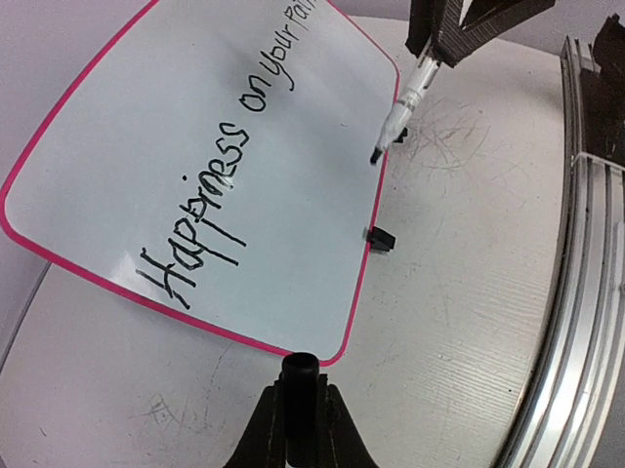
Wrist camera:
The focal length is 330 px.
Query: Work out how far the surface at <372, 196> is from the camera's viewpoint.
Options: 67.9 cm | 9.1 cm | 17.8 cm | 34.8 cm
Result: 34.8 cm
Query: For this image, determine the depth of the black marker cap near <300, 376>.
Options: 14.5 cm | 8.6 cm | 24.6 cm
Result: 8.6 cm
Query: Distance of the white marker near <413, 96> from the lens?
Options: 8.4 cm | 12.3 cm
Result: 12.3 cm
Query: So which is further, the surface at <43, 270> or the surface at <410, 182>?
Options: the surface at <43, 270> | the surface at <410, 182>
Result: the surface at <43, 270>
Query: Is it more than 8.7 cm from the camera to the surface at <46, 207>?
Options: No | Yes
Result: Yes
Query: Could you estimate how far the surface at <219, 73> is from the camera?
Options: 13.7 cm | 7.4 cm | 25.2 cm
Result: 25.2 cm
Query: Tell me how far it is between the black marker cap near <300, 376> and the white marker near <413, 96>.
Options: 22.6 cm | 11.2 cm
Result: 11.2 cm
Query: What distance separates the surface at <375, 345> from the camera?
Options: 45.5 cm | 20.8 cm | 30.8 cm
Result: 30.8 cm
